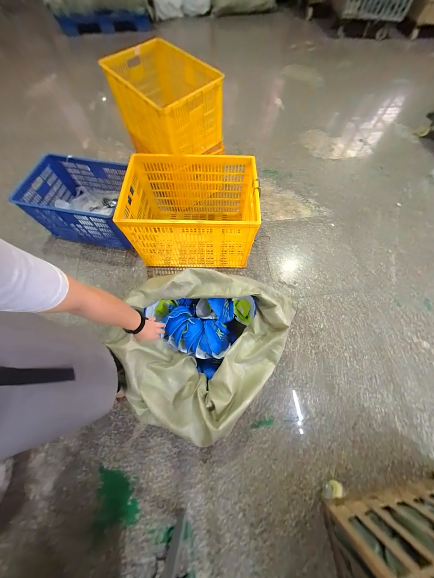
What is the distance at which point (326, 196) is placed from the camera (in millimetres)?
1470

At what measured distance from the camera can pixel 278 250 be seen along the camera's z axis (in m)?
1.300

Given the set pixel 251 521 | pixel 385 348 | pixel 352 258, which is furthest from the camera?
pixel 352 258

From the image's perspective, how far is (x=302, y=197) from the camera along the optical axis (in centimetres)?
148.7

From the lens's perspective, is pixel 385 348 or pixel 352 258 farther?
pixel 352 258

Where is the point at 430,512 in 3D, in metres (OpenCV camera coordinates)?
(0.681, 0.712, 0.602)

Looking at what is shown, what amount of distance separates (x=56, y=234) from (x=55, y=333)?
3.709ft

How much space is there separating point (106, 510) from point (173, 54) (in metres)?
2.436

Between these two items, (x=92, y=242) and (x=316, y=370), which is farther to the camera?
(x=92, y=242)

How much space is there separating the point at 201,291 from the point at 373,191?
65.03 inches

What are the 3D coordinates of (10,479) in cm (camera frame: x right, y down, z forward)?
(-87.8, 80.7, 82.4)

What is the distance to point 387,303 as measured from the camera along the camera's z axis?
1163 mm

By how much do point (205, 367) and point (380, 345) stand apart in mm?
985

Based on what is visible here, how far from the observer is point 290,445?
89.2 centimetres

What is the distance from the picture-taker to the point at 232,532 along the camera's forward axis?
77.7 cm

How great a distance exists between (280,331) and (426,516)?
0.696 m

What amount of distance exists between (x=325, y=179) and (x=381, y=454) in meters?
1.796

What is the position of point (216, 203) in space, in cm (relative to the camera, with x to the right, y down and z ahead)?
(0.0, -60.8, 135.3)

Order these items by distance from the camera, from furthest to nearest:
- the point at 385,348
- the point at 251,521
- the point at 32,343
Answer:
1. the point at 385,348
2. the point at 251,521
3. the point at 32,343

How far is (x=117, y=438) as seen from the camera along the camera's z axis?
886 millimetres

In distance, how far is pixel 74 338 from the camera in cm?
57.3

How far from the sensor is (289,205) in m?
1.465

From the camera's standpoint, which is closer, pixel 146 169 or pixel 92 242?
pixel 146 169
